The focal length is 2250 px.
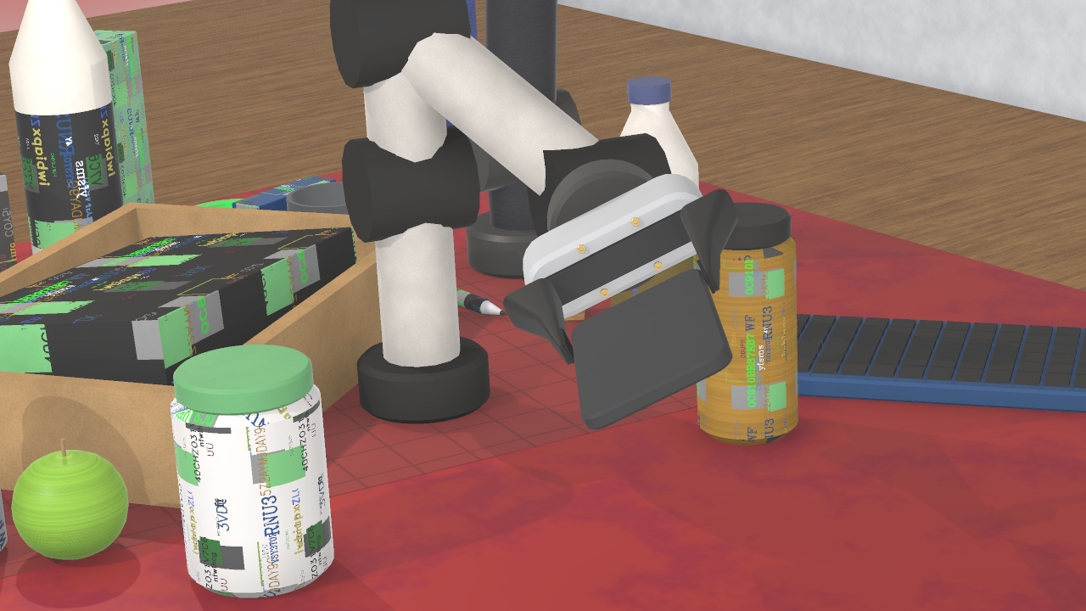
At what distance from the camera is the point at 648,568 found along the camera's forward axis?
1269 mm

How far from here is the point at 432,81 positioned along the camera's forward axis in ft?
4.687

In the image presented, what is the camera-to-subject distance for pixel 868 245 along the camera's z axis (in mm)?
1828

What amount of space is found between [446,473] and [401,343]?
0.395 ft

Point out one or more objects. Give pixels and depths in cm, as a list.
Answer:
- phone (647,349): 107.9 cm
- box (165,302): 144.2 cm

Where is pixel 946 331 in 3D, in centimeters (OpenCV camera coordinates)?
(28.1, 1.8, 157.1)

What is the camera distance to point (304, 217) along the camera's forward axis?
5.617 ft

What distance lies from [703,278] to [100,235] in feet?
2.316

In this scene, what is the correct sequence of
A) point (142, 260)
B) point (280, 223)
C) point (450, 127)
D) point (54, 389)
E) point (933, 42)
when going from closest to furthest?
point (54, 389) → point (450, 127) → point (142, 260) → point (280, 223) → point (933, 42)

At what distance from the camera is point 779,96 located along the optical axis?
5.083 m

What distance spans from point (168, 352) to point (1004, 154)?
3.336 m

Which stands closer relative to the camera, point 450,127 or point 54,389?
point 54,389

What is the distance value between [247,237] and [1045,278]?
2338 millimetres

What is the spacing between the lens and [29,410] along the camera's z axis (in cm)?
139.8

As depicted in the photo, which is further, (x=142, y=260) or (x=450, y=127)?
(x=142, y=260)

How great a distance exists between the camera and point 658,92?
153.0cm

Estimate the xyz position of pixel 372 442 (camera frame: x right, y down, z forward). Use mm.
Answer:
(-111, 89, 1470)

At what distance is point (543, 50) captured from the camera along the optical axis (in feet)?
5.705
